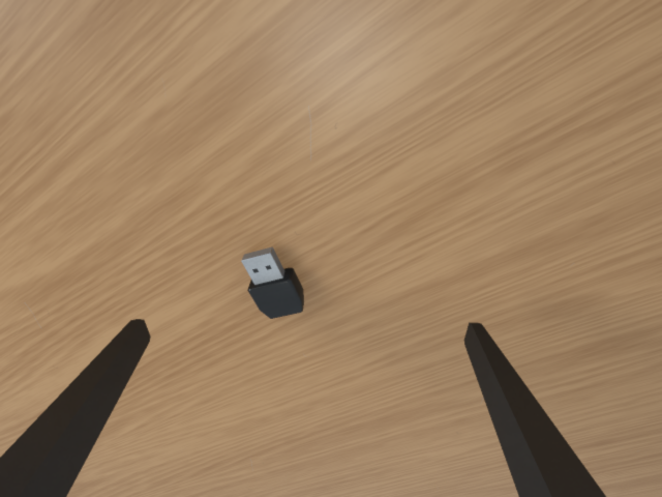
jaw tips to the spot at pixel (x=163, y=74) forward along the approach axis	2.6 centimeters
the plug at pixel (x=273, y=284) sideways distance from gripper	1.3 centimeters to the left
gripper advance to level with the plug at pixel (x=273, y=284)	1.9 centimeters
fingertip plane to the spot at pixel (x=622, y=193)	2.3 centimeters
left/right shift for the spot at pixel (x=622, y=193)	10.3 centimeters to the right
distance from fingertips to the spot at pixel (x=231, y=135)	6.7 centimeters
